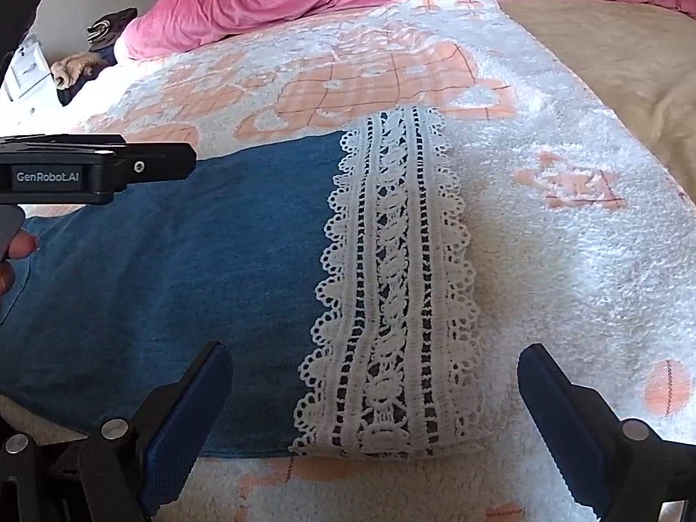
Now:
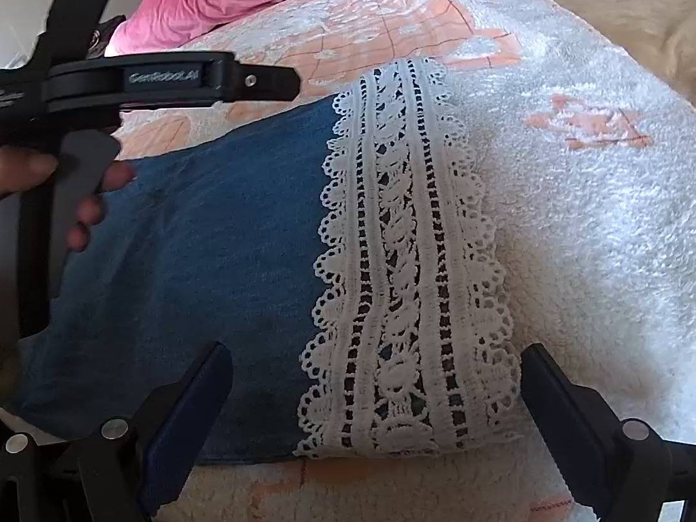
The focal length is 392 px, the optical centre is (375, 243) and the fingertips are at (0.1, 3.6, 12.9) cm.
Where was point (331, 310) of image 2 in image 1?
[328, 330]
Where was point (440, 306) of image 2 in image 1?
[423, 335]
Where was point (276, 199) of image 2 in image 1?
[282, 224]
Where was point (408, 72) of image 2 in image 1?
[413, 121]
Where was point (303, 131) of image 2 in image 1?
[310, 162]
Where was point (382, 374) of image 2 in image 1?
[370, 387]
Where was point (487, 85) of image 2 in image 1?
[482, 136]
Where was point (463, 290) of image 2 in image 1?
[443, 324]
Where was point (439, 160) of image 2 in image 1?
[433, 208]
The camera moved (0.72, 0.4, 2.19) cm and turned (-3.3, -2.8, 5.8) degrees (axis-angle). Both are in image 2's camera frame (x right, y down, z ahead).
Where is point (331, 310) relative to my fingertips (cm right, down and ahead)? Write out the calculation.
Same point in image 1: (328, 330)
Lens distortion: small
With the camera's turn undone = (328, 330) rotated by (3.3, 2.8, -5.8) degrees = (355, 310)
Disparity in x = 355 − 331 = 24 px
Pixels from centre = 355 − 375 = -20 px
Depth = (focal length × move right − pixels from centre × move ahead) / disparity = (392 × 0.72 − (-20) × 2.19) / 24 = (282.24 − (-43.8)) / 24 = 326.04 / 24 = 13.6 cm
Right of the camera = (x − centre x) × depth / focal length = (331 − 375) × 13.6 / 392 = -1.5 cm
Down from the camera = (y − centre y) × depth / focal length = (310 − 243) × 13.6 / 392 = 2.3 cm
From the fingertips = (right, down, depth) − fingertips = (-1.5, 2.3, 13.6) − (0.1, 3.6, 12.9) = (-1.6, -1.3, 0.7) cm
Between the fingers? maybe
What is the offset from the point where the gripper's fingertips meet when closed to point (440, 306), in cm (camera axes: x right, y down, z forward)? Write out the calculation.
Same point in image 1: (423, 335)
Lens distortion: small
With the camera's turn undone = (423, 335) rotated by (3.3, 2.8, -5.8) degrees = (450, 306)
Disparity in x = 450 − 440 = 10 px
Pixels from centre = 450 − 375 = 75 px
Depth = (focal length × move right − pixels from centre × move ahead) / disparity = (392 × 0.72 − 75 × 2.19) / 10 = (282.24 − 164.25) / 10 = 117.99 / 10 = 11.8 cm
Right of the camera = (x − centre x) × depth / focal length = (440 − 375) × 11.8 / 392 = 2.0 cm
Down from the camera = (y − centre y) × depth / focal length = (306 − 243) × 11.8 / 392 = 1.9 cm
From the fingertips = (right, down, depth) − fingertips = (2.0, 1.9, 11.8) − (0.1, 3.6, 12.9) = (1.9, -1.7, -1.1) cm
Between the fingers? no
